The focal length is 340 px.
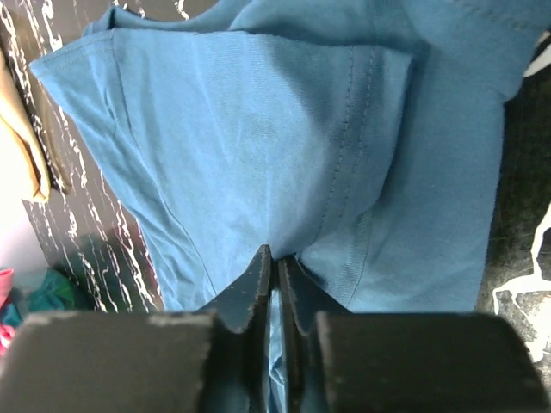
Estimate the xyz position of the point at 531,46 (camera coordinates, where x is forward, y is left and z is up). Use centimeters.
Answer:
(8.8, -6.6, 4.3)

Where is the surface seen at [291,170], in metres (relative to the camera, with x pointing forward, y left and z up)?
(0.136, -0.005, 0.016)

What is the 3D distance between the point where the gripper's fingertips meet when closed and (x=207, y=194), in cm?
6.9

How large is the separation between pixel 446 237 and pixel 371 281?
37 mm

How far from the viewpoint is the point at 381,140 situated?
116 millimetres

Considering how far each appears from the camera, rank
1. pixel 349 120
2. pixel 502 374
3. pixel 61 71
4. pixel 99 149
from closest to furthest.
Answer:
1. pixel 502 374
2. pixel 349 120
3. pixel 61 71
4. pixel 99 149

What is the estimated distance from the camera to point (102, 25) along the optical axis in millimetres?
210

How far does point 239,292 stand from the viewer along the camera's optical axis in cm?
9.2

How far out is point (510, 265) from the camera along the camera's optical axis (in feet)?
0.383

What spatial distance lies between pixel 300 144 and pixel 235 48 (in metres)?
0.050

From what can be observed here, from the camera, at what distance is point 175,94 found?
18.7 centimetres

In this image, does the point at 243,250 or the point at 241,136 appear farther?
the point at 243,250

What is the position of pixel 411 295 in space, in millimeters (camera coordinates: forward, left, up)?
(133, -53, -34)

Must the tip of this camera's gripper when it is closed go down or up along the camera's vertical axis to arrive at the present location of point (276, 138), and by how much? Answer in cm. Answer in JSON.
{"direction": "up", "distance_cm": 4.9}

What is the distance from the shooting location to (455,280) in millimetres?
122

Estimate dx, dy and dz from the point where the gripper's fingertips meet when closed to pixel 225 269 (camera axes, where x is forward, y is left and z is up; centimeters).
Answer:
(6.3, 3.2, -1.8)

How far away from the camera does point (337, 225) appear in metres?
0.134

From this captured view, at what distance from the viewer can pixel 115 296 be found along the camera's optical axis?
1.410 ft

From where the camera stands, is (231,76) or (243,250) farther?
(243,250)

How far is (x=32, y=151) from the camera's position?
0.410 meters

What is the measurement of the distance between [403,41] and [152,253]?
0.229 metres

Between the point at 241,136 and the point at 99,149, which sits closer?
the point at 241,136

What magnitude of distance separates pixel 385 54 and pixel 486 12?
28mm

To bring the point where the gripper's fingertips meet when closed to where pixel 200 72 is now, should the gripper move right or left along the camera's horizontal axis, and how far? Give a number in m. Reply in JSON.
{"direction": "left", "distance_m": 0.037}

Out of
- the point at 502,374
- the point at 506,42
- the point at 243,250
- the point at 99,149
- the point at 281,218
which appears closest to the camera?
the point at 502,374

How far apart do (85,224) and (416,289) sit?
0.397m

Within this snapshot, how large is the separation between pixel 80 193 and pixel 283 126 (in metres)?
0.330
